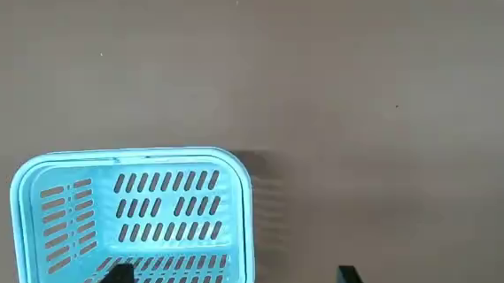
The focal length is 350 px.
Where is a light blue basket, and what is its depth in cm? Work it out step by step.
Pixel: (245, 209)
Edge pixels: (14, 239), (252, 232)
Span in pixels = sqrt((252 - 14)^2 + (239 - 232)^2) = 238 px
Physical span: about 32.3 cm
Distance = focal length * physical span / span in pixels = 350 * 32.3 / 238 = 47.5 cm
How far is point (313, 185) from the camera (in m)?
0.627
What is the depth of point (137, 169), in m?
0.628
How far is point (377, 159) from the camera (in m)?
0.621
